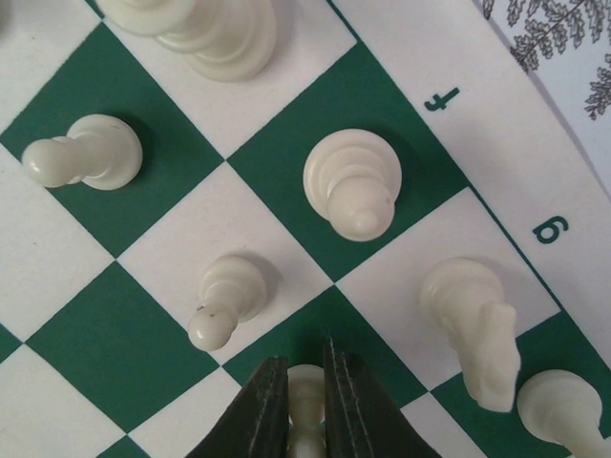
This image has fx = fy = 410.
the board at x=23, y=248 depth value:
9.9 centimeters
farthest of the white pawn at x=305, y=394 and the knight at x=476, y=337:
the white pawn
depth to pixel x=174, y=312:
10.0 centimeters
